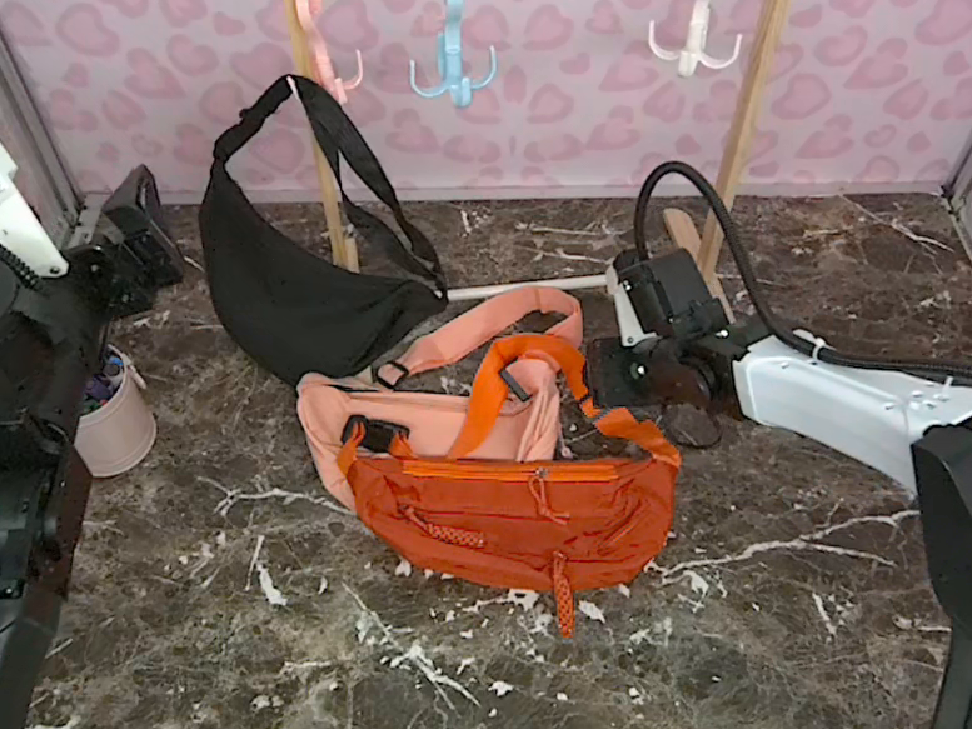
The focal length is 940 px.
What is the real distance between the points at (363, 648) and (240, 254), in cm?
43.3
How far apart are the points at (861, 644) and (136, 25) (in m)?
0.995
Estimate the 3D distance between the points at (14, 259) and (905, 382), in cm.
56.0
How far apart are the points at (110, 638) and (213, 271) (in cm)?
39.1
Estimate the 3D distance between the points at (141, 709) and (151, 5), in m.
0.729
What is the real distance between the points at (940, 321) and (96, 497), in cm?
96.4
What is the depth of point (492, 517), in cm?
90.2
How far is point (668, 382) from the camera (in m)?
0.799
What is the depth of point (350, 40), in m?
1.091
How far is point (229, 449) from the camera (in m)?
1.001
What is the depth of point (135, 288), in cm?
59.2
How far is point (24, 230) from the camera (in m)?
0.557
